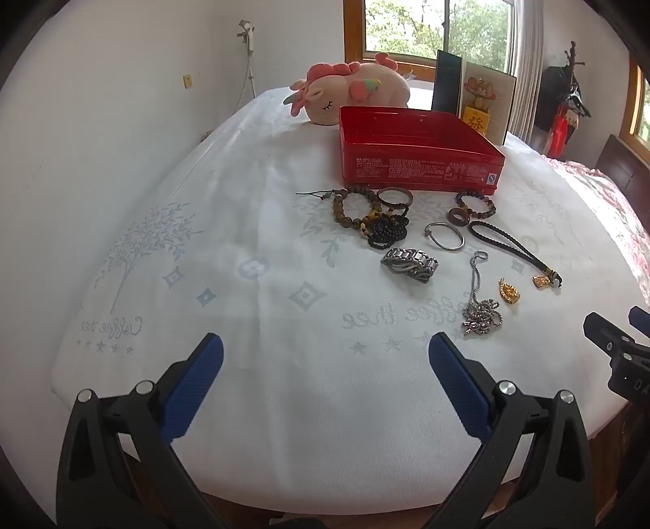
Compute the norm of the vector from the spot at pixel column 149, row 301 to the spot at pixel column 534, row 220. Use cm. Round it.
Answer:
approximately 53 cm
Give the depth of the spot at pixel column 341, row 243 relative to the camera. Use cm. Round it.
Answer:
approximately 26 cm
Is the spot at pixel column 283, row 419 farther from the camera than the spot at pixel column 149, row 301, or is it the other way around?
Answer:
the spot at pixel column 149, row 301
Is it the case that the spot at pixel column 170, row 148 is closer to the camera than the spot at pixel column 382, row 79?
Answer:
nope
